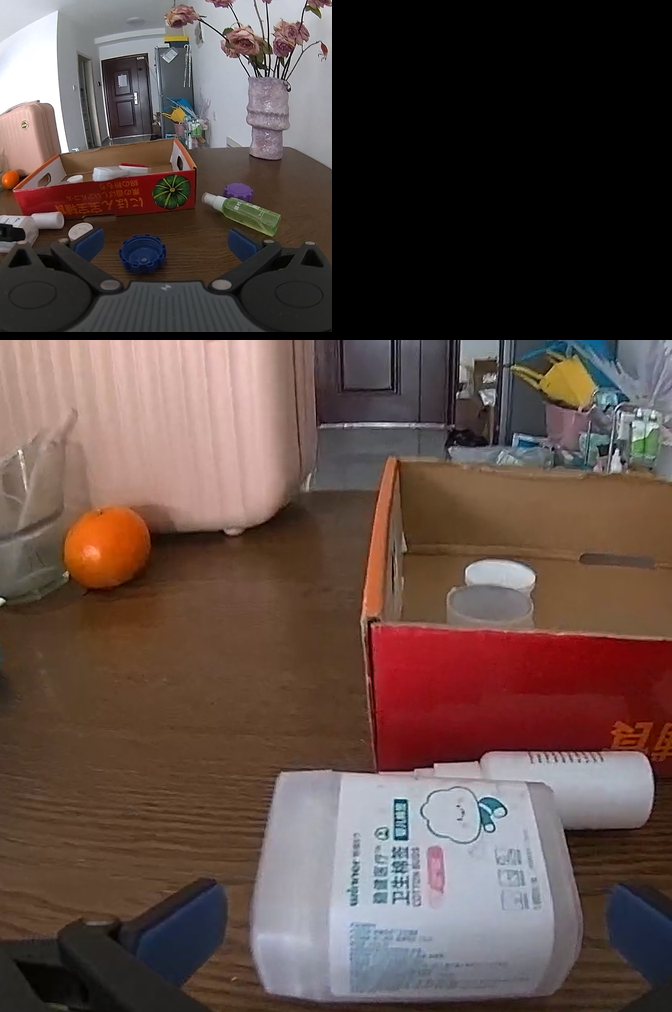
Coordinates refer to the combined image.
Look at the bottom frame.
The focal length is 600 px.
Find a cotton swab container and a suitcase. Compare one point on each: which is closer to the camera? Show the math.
Cotton swab container: at (414, 891), depth ≈ 14.5 cm
Suitcase: at (143, 389), depth ≈ 34.4 cm
Compare the depths: 14.5 < 34.4
Closer to the camera: cotton swab container
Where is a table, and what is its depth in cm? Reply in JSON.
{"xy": [119, 764], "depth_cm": 24.2}
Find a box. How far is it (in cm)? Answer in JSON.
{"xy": [583, 716], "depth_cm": 21.1}
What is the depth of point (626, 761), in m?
0.204
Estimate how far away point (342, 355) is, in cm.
387.9
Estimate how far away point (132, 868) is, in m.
0.200
